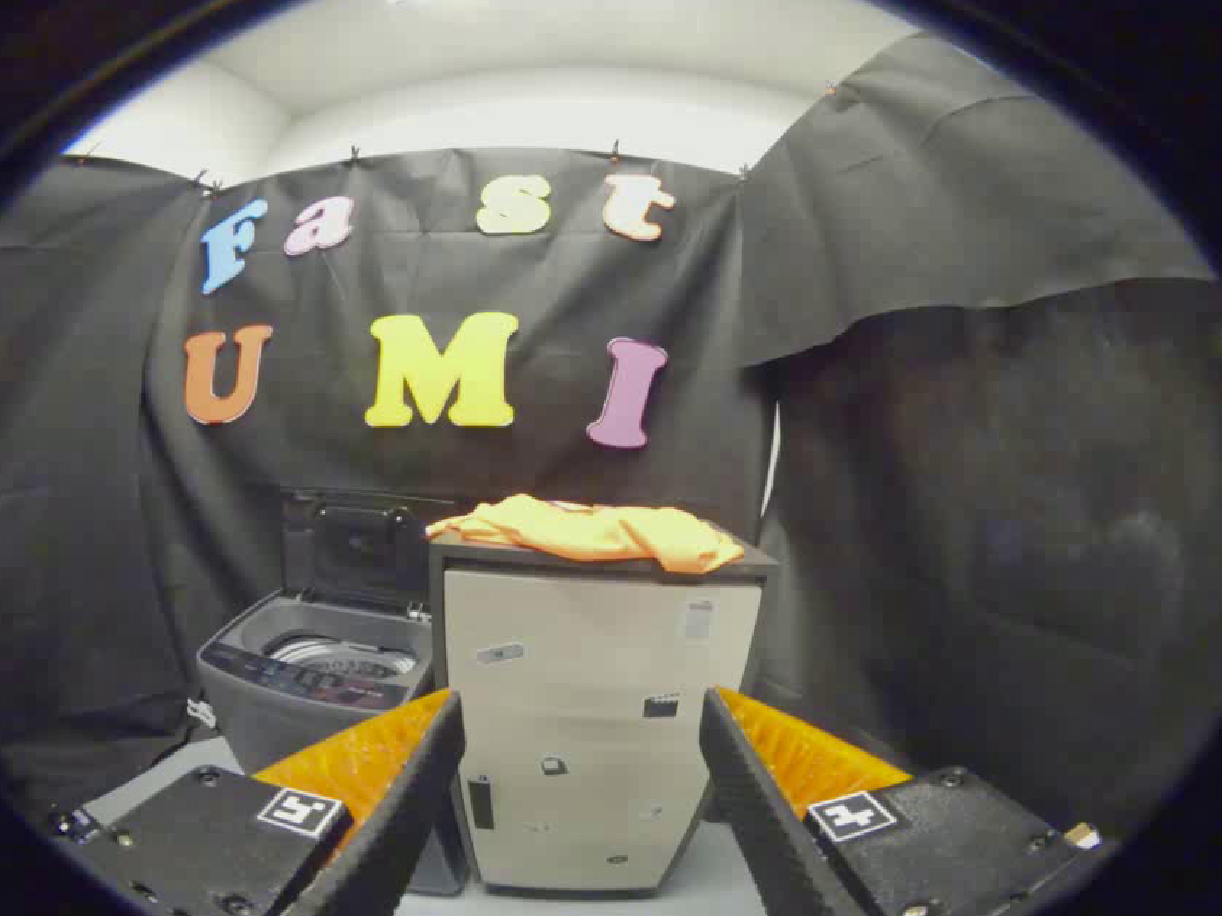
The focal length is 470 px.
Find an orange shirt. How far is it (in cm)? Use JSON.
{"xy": [589, 534], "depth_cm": 52.8}
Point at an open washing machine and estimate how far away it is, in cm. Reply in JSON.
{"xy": [328, 676], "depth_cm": 56.6}
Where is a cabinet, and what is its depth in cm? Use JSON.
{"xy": [589, 712], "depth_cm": 55.4}
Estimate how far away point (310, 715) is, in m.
0.49
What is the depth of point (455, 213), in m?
0.95
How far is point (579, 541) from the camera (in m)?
0.51
